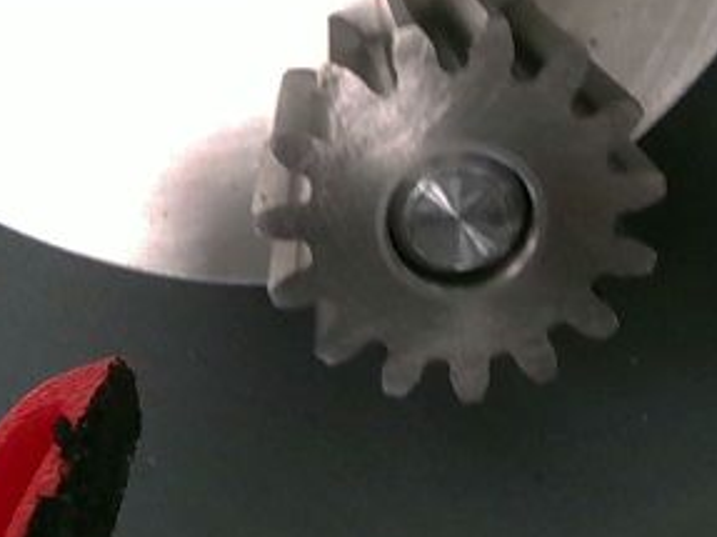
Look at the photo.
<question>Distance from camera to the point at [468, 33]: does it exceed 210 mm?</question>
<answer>no</answer>
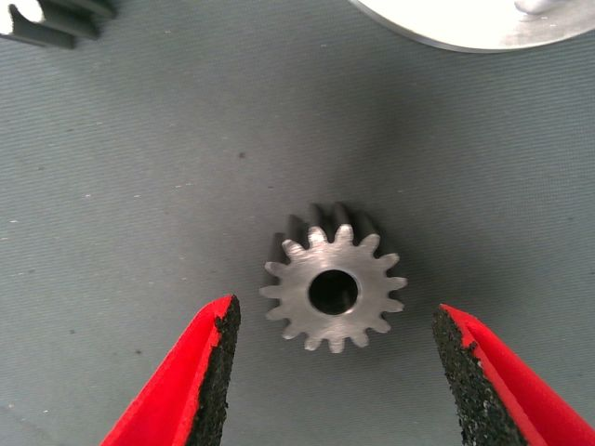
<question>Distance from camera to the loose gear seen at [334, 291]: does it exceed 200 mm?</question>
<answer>no</answer>
